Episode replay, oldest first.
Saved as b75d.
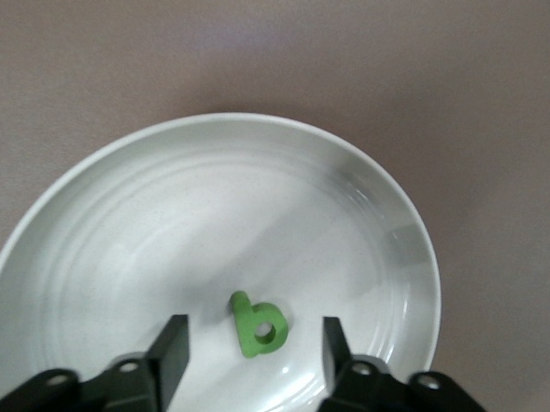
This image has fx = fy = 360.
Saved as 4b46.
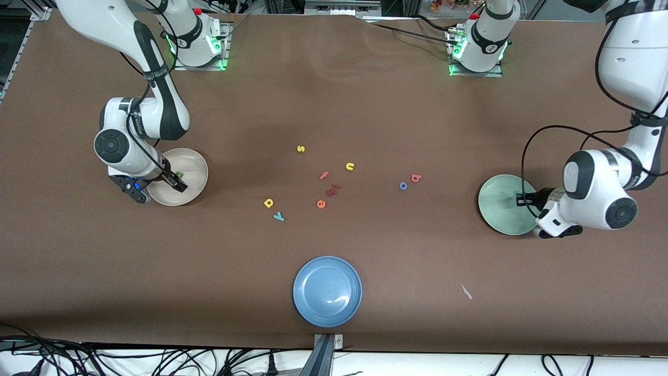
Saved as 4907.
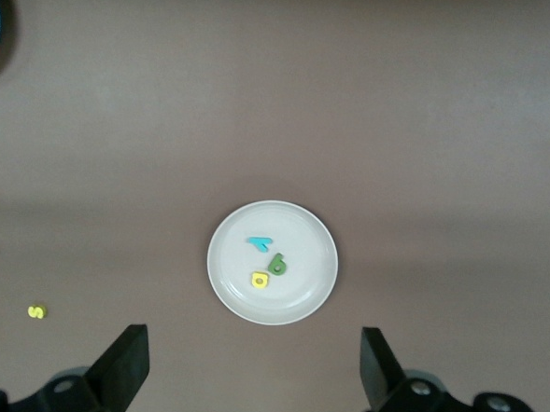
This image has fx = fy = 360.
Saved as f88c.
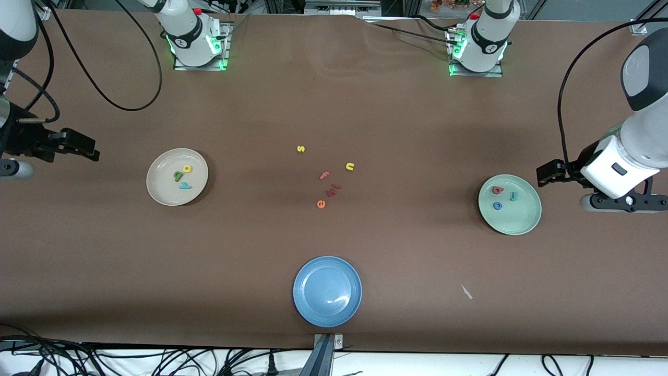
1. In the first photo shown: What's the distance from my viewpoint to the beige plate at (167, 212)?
16.2 centimeters
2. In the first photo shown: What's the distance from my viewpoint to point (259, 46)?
16.1 centimeters
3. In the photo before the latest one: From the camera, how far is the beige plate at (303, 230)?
55.6 centimeters
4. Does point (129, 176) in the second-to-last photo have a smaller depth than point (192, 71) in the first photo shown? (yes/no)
No
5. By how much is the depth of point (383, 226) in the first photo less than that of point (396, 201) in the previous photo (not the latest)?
37.2 centimeters
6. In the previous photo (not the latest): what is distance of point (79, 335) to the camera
61.2 centimeters
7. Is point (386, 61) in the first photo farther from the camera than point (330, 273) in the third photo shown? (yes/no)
No
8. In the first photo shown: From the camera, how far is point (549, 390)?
23.6 centimeters
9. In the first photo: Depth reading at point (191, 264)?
16.9 centimeters
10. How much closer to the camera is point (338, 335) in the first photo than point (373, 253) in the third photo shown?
42.3 centimeters
